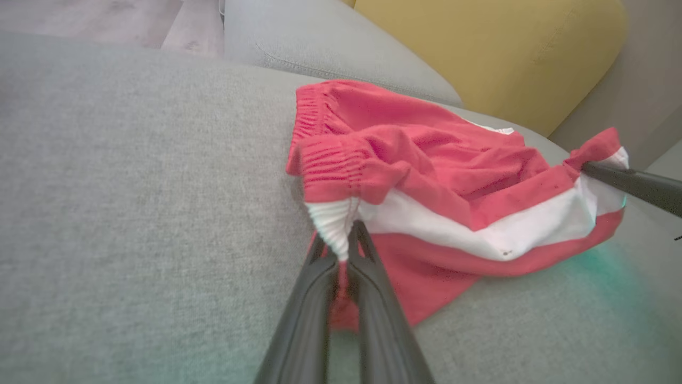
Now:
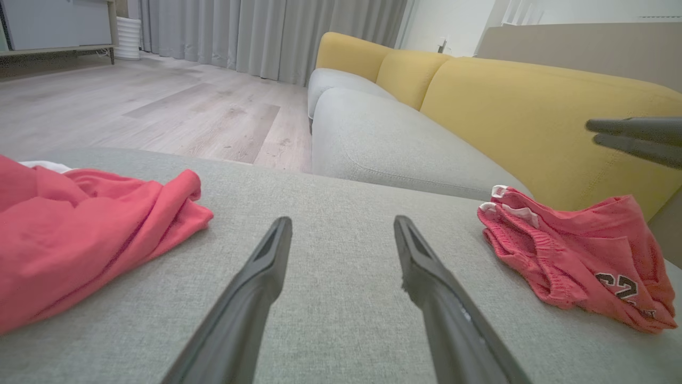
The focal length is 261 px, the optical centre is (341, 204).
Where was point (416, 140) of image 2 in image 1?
[343, 31]
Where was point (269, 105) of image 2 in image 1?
[167, 0]
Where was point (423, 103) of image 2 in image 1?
[356, 2]
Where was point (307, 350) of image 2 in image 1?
[128, 250]
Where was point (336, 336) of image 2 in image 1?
[181, 230]
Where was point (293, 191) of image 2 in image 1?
[153, 64]
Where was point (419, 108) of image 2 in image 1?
[352, 5]
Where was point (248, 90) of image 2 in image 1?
out of view
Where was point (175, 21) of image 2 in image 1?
out of view
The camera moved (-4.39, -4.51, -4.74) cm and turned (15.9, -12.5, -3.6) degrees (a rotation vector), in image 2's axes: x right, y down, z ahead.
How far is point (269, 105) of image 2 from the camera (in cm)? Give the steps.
Match in image 1: (167, 0)
Lens distortion: too large to triangulate
Depth by eye ≈ 214.6 cm
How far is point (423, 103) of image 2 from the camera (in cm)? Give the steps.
Match in image 1: (356, 2)
Lens distortion: small
Without the rotation = (356, 2) rotated by (-15.9, 12.5, 3.6) degrees = (418, 97)
Shift in y = 97 - 103 = -6 px, too small to triangulate
Depth by eye ≈ 156.1 cm
